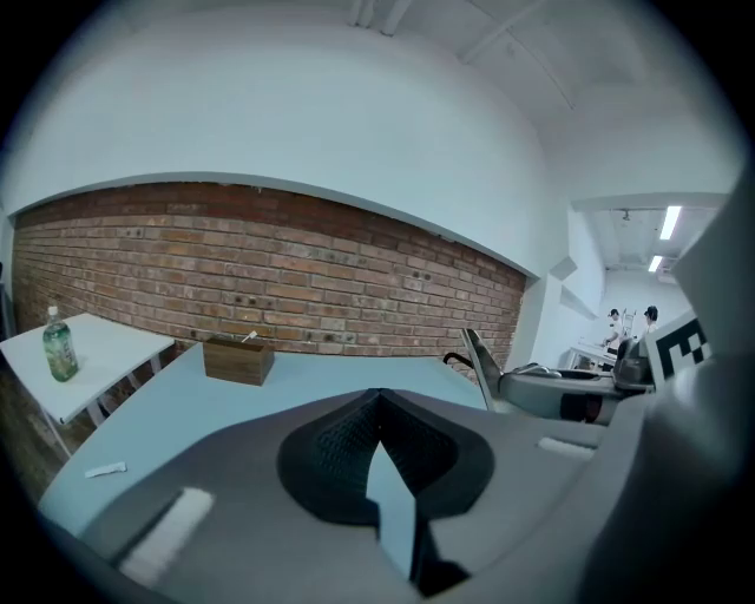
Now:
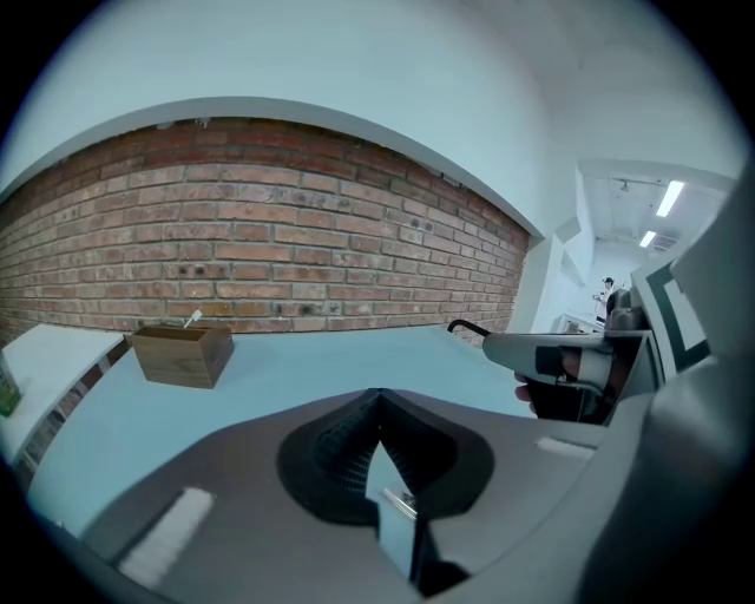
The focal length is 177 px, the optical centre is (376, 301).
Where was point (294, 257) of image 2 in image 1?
[324, 299]
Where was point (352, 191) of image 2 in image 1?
[368, 252]
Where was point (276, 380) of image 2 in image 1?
[306, 385]
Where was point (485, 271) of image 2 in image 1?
[480, 311]
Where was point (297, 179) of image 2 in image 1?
[329, 243]
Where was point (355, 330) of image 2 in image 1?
[365, 356]
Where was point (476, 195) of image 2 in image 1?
[469, 248]
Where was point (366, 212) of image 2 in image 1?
[378, 267]
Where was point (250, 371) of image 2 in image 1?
[288, 377]
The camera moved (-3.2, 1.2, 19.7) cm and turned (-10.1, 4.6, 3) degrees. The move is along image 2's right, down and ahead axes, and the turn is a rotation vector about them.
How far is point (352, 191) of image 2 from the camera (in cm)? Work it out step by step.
Match in image 1: (368, 252)
Lens distortion: too large to triangulate
Estimated depth ~ 52.2 cm
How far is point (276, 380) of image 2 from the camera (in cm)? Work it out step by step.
Match in image 1: (306, 385)
Lens distortion: too large to triangulate
Estimated depth ~ 35.6 cm
